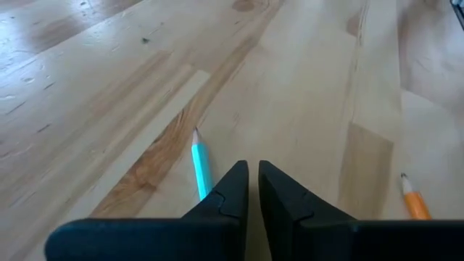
**is the gripper right of the light-blue pencil seen at (199, 163)
A) No B) Yes**
B

